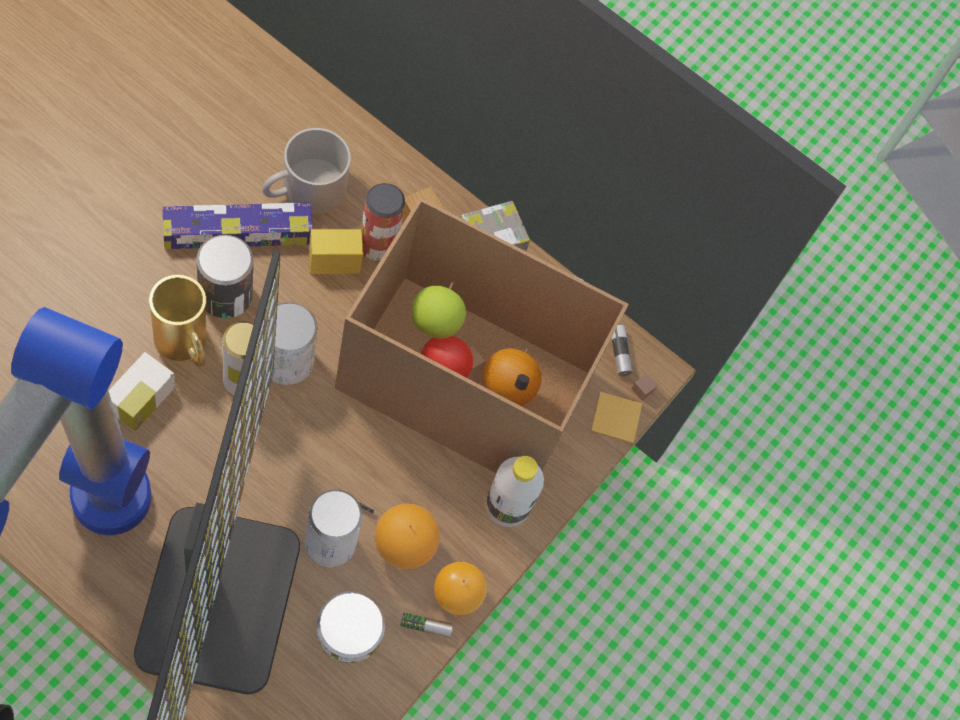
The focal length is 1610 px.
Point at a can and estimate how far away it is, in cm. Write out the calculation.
Position in the image: (333, 528)
Edges: (307, 524), (358, 532)
Apparent size = √((358 - 307)² + (532 - 524)²) = 52 px
Actual size ≈ 6.2 cm
Depth = focal length · actual size / apparent size = 1610 · 6.2 / 52 = 192.0 cm
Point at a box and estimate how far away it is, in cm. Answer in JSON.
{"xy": [141, 390], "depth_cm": 208.9}
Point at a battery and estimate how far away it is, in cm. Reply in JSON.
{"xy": [621, 352], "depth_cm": 224.1}
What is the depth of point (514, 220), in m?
2.185
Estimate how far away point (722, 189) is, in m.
2.262
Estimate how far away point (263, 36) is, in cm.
239.5
